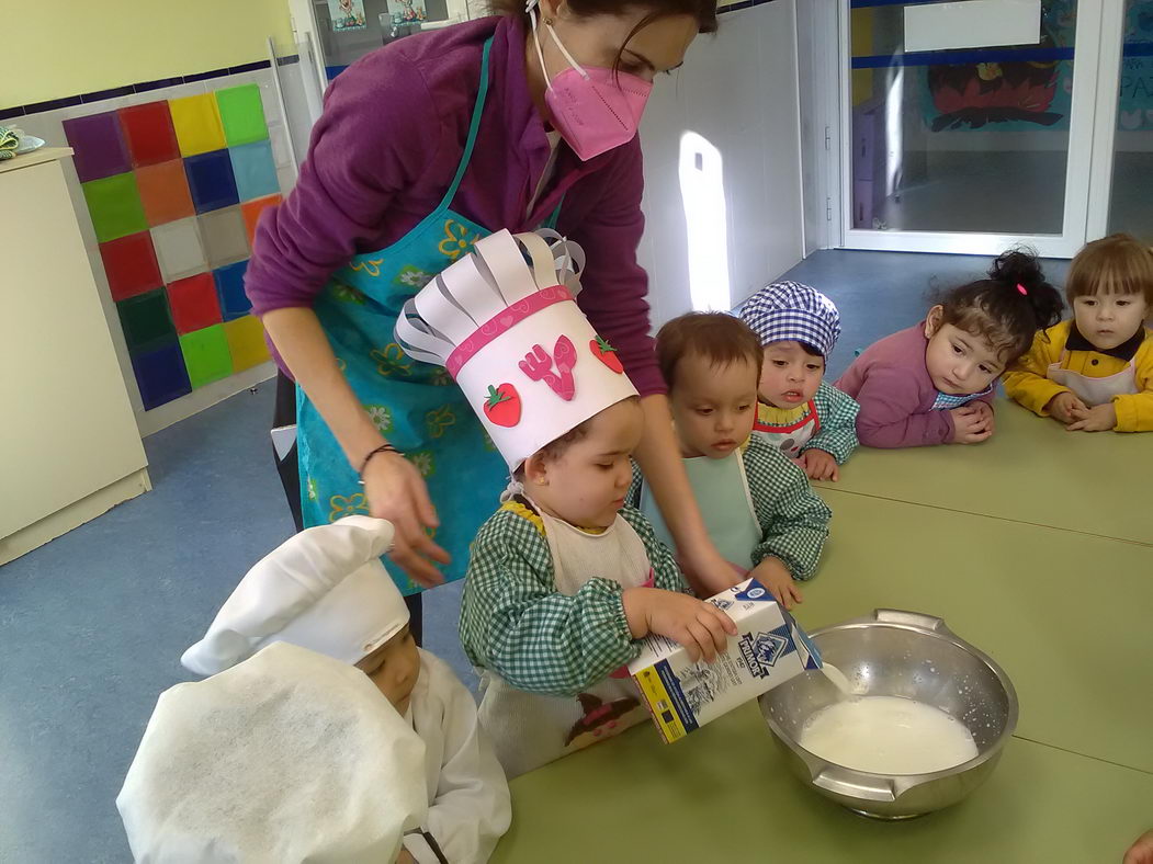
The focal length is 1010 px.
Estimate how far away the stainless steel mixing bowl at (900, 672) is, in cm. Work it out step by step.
Opposite edges: (812, 635), (986, 778)
Actual span ≈ 21.5 cm
Span in the image = √((986 − 812)² + (778 − 635)²) = 225 px
Depth = focal length × actual span ÷ span in the image = 1010 × 21.5 ÷ 225 = 96.5 cm
